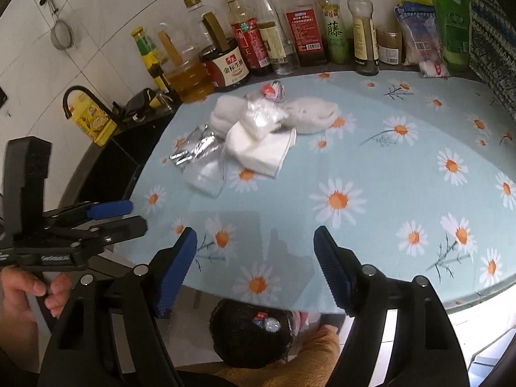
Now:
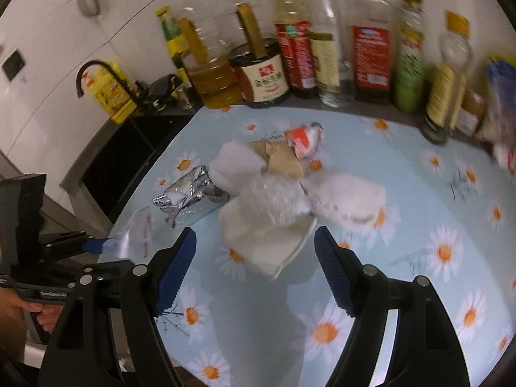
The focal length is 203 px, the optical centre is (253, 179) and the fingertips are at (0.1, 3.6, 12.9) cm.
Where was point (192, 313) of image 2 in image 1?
[222, 236]
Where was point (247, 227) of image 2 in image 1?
[249, 139]
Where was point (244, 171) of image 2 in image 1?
[237, 109]
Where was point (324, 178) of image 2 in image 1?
[292, 100]
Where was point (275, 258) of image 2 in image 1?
[275, 154]
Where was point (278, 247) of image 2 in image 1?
[275, 145]
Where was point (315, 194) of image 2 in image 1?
[289, 107]
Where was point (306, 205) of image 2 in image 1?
[285, 113]
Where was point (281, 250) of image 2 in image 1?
[278, 147]
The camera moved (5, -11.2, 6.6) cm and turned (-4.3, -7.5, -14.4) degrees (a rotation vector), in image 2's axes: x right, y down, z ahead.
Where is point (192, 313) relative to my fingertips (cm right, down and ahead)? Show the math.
Same point in image 1: (222, 236)
Lens distortion: too large to triangulate
Estimated depth ≈ 19.2 cm
Right of the camera ≈ -7.2 cm
Down from the camera ≈ 15.7 cm
From the fingertips = (right, down, depth) - fingertips = (-7.2, 15.7, 19.2) - (0.1, 3.6, 12.9) = (-7.3, 12.1, 6.3) cm
Is that point where the fingertips would close? no
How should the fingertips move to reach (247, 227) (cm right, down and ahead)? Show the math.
Same point in image 1: (249, 139)
Lens distortion: small
Corrected for the turn = (249, 139) rotated by (4.3, 7.5, 14.4) degrees = (288, 126)
Disparity in y = 126 - 227 = -101 px
Pixels from centre = 126 - 179 = -53 px
Depth = (focal length · move down - pixels from centre · move ahead) / disparity = (203 · (-11.2) - (-53) · 6.6) / (-101) = (-2273.6 - (-349.8)) / (-101) = -1923.8 / (-101) = 19.0 cm
Right of the camera = (x - centre x) · depth / focal length = (247 - 253) · 19.0 / 203 = -0.6 cm
Down from the camera = (y - centre y) · depth / focal length = (227 - 179) · 19.0 / 203 = 4.5 cm
From the fingertips = (right, down, depth) - fingertips = (-0.6, 4.5, 19.0) - (0.1, 3.6, 12.9) = (-0.7, 0.9, 6.1) cm
Is that point where the fingertips would close? no
